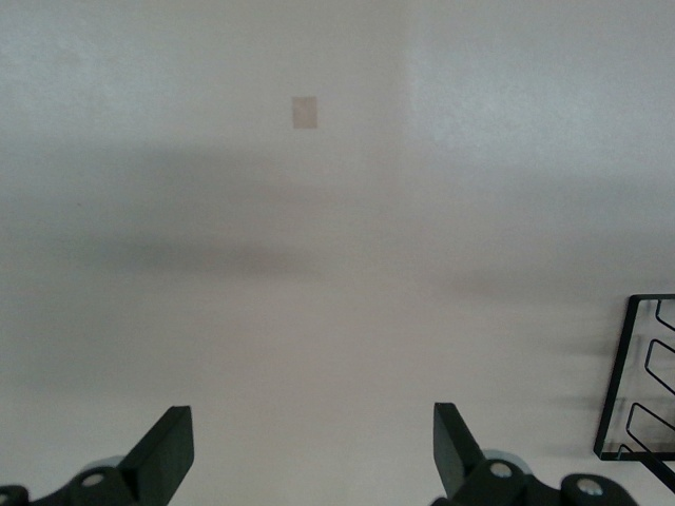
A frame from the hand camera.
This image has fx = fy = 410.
(1) Distance of point (591,217) from the lens? A rough figure will do. Say it as you would aloud.
Solution: forty-four centimetres
(2) Find the holder and give the pixel.
Solution: (617,381)
(3) How far back from the lens is point (457,158)? A rough figure will do. Say it as you would aloud.
Solution: forty-two centimetres
